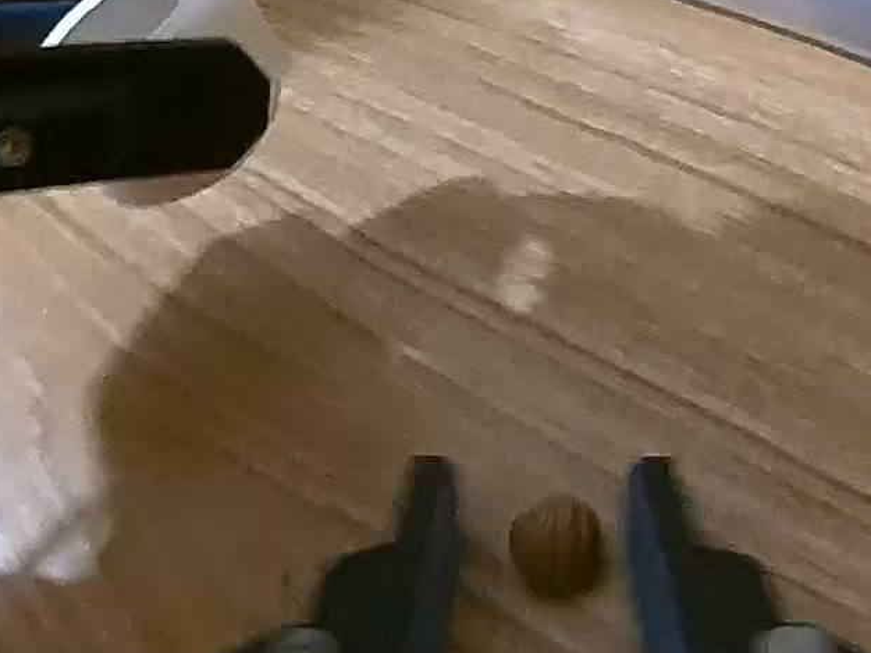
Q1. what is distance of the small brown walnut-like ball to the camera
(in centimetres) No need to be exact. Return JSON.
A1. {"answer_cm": 12}

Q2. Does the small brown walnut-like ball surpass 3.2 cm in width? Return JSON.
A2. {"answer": false}

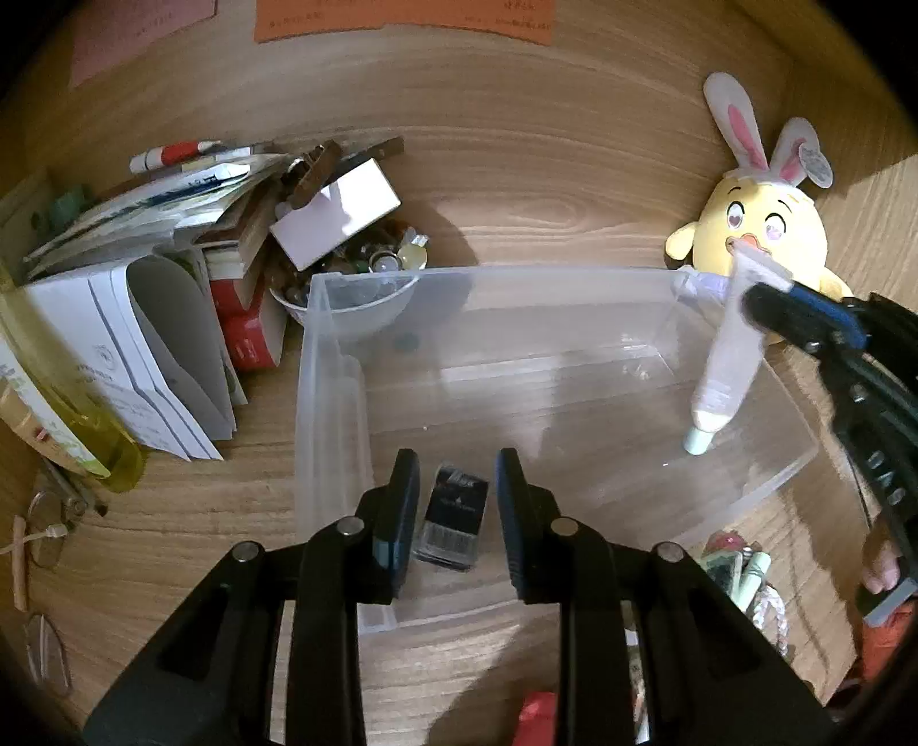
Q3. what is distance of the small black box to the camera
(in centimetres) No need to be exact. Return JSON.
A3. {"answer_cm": 15}

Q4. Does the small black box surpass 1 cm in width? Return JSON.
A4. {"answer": true}

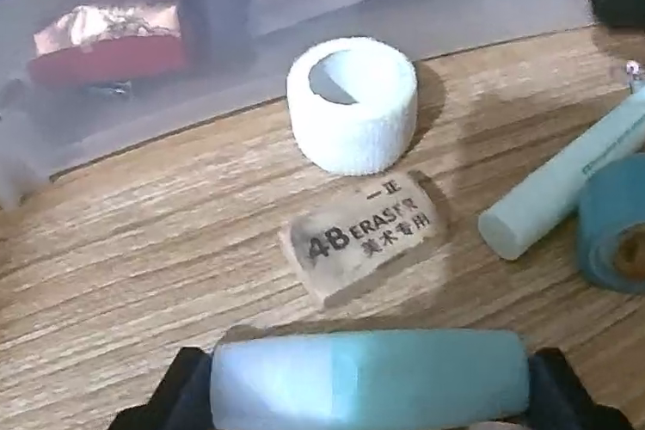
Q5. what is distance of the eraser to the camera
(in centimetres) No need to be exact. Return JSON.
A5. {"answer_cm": 13}

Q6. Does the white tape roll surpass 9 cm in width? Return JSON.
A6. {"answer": false}

